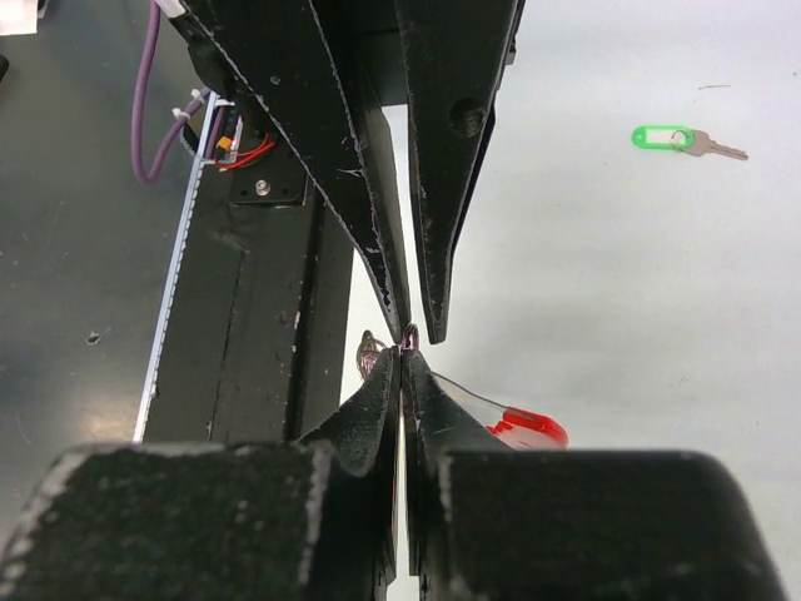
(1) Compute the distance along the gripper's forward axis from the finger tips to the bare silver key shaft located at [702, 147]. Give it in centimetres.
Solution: 28.6
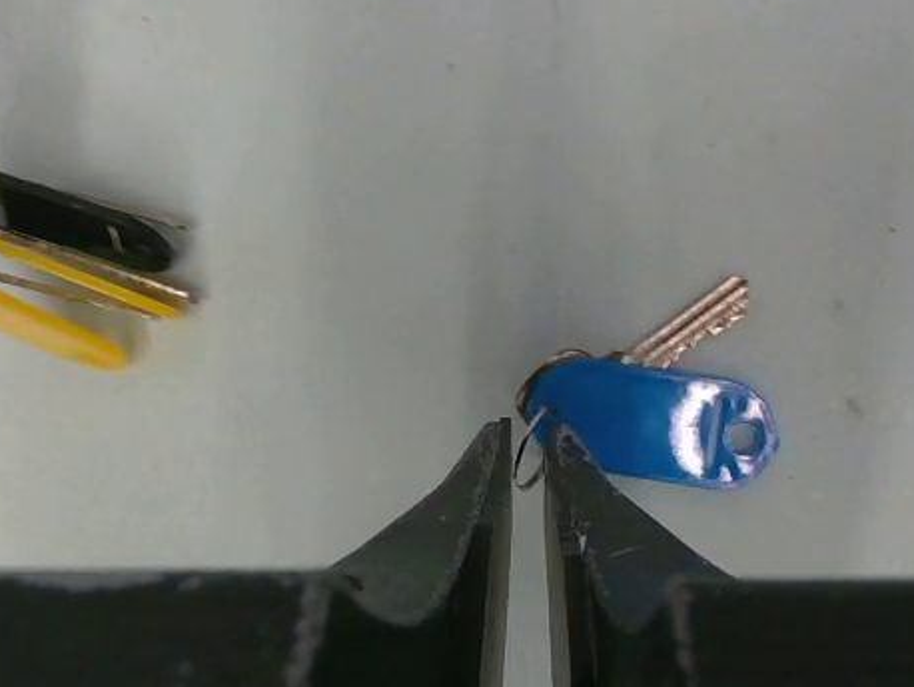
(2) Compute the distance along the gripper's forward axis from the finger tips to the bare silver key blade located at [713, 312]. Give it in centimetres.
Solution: 2.7
